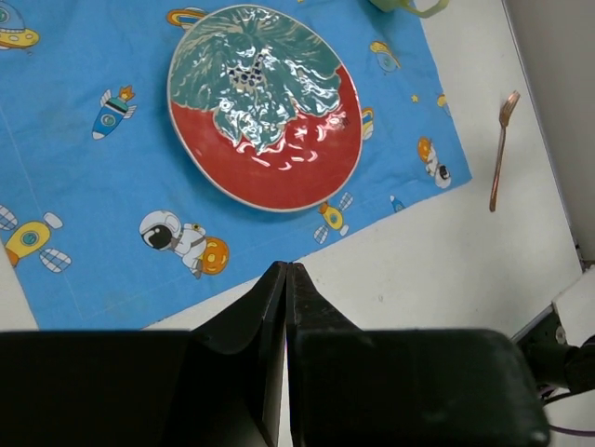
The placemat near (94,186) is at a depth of 0.306 meters.
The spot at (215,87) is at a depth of 0.354 meters.
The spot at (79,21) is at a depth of 0.312 meters.
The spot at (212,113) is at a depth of 0.350 meters.
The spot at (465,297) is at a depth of 0.515 meters.
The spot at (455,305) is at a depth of 0.502 meters.
